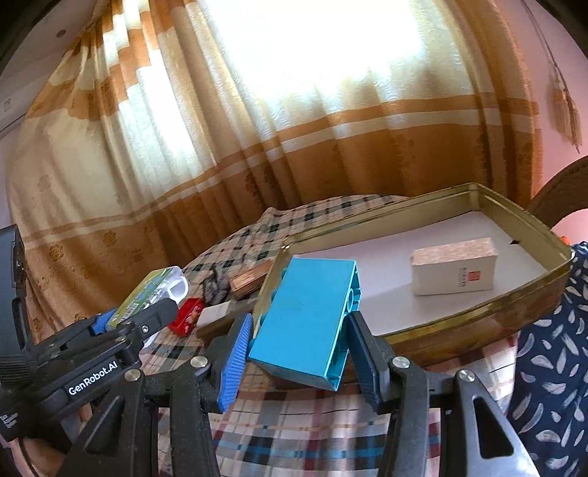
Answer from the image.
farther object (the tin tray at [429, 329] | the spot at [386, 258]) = The spot at [386, 258].
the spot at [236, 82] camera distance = 564 millimeters.
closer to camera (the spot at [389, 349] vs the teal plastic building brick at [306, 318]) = The spot at [389, 349].
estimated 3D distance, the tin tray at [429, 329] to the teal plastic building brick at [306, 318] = 77 millimeters.
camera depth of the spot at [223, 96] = 621 millimeters.
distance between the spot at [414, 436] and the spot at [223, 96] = 812 millimeters.
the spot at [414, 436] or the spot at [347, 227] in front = The spot at [414, 436].
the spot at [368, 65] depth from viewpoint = 395 millimeters.
